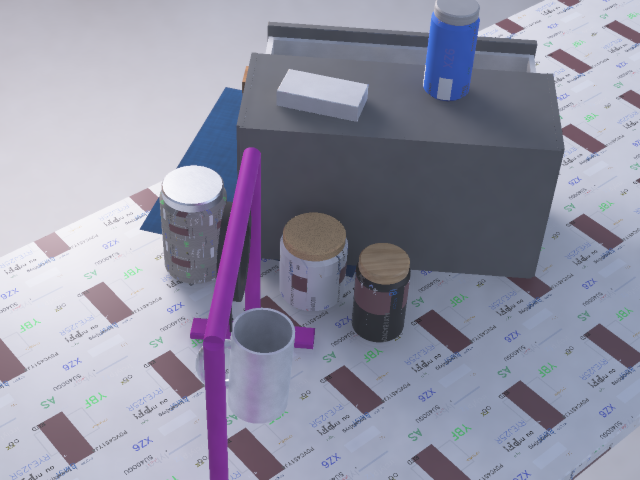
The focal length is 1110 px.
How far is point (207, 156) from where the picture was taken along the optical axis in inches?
67.46

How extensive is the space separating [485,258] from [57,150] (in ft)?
5.95

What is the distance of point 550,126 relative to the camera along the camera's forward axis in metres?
1.43

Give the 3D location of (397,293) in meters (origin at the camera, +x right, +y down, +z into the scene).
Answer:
(0.097, 0.067, 1.381)

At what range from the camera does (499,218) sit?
4.826 feet

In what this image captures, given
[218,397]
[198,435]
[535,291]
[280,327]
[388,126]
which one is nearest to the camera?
[218,397]

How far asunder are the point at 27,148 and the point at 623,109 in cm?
177.4

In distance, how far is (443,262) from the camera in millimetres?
1532

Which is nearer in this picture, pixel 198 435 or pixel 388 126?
pixel 198 435

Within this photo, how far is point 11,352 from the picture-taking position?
140.8 cm

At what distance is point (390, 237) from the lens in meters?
1.51

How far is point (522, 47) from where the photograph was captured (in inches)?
62.68

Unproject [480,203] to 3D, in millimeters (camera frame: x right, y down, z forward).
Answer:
(211, -48, 1456)

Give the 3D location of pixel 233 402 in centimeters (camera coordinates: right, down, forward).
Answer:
(-9.6, 17.9, 122.3)

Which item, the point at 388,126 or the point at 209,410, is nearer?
the point at 209,410

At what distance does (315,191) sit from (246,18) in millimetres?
2225

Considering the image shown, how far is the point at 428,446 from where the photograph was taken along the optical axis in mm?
1324

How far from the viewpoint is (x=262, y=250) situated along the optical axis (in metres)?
1.54

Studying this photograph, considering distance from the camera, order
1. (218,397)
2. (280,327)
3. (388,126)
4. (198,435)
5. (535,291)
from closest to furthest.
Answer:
(218,397)
(280,327)
(198,435)
(388,126)
(535,291)

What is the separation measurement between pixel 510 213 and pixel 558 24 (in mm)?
703

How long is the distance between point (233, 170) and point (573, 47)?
2.284 feet

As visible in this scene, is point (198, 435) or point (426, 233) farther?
point (426, 233)

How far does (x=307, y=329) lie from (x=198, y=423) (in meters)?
0.20
